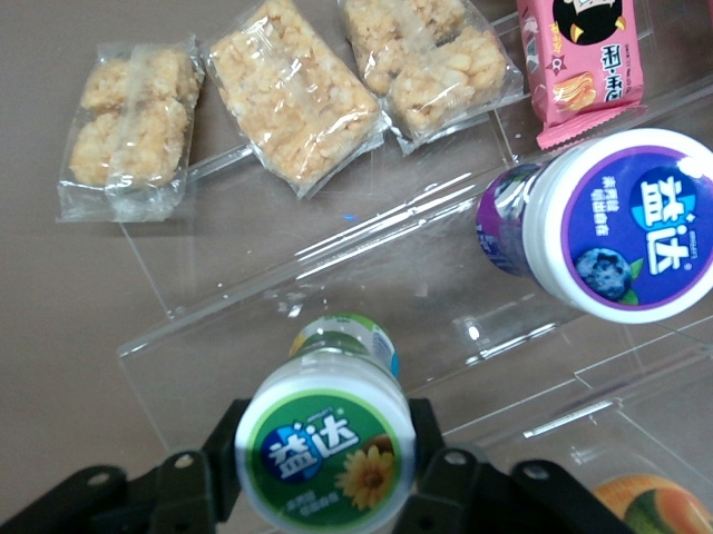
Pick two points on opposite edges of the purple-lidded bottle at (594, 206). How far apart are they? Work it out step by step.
Actual size ≈ 4.9 cm
Edges: (594, 139), (594, 314)
Apparent size = 314 − 139 = 175 px
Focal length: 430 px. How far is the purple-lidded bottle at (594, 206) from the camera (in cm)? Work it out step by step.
Distance from the camera = focal length × actual size ÷ apparent size = 430 × 4.9 ÷ 175 = 12.0 cm
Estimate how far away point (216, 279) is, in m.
0.291
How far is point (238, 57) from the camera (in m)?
0.252
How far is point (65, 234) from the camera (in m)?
0.289
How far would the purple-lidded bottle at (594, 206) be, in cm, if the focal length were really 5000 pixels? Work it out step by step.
Distance from the camera = focal length × actual size ÷ apparent size = 5000 × 4.9 ÷ 175 = 140.0 cm
